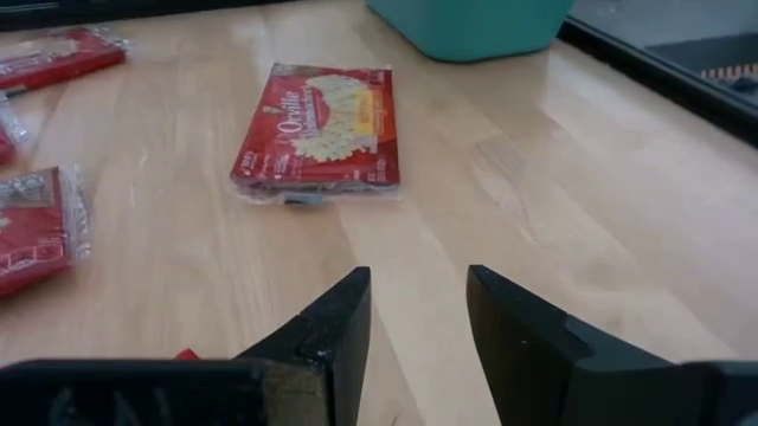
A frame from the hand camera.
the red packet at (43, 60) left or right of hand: Left.
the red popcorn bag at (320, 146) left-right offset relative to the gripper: 0.05 meters to the left.
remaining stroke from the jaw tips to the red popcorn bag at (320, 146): 0.16 meters.
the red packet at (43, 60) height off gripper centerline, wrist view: 0.07 meters up.
